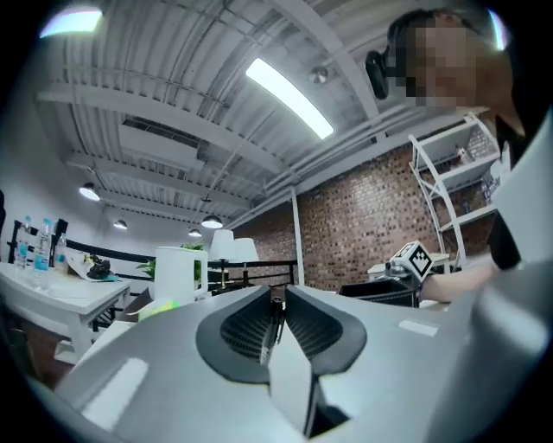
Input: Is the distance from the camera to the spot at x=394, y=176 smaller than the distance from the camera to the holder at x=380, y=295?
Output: Nope.
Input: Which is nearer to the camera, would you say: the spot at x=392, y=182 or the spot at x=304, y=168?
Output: spot at x=392, y=182
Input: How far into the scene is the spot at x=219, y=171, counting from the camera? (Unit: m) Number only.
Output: 2.61
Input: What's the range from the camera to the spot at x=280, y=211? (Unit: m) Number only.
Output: 3.35
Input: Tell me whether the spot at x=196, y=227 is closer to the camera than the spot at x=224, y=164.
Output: Nope.
